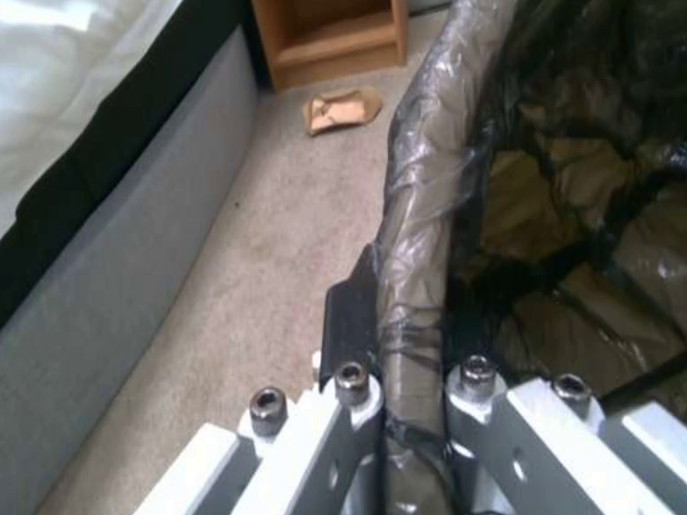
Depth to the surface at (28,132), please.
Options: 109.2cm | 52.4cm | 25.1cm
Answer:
52.4cm
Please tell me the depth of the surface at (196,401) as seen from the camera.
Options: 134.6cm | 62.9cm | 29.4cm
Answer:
62.9cm
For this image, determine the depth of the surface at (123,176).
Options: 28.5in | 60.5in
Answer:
28.5in
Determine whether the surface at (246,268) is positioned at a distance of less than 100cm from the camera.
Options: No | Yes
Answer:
Yes
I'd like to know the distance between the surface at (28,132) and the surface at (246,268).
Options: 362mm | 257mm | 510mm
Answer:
362mm
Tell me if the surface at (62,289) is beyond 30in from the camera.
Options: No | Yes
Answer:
No
